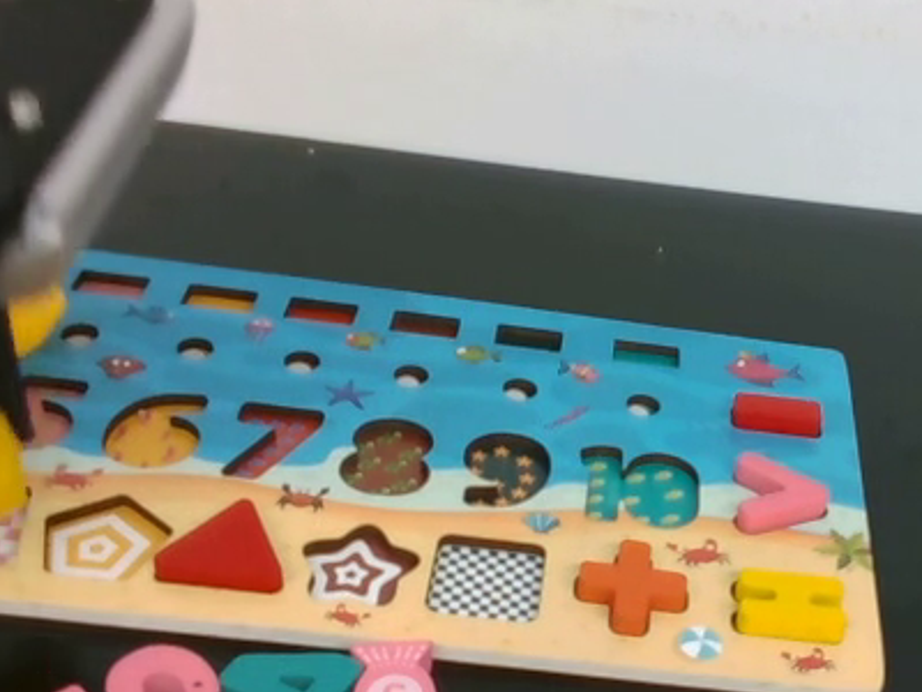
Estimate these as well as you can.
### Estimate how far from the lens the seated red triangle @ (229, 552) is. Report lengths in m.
0.365 m

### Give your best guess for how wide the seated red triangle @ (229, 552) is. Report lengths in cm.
2.5 cm

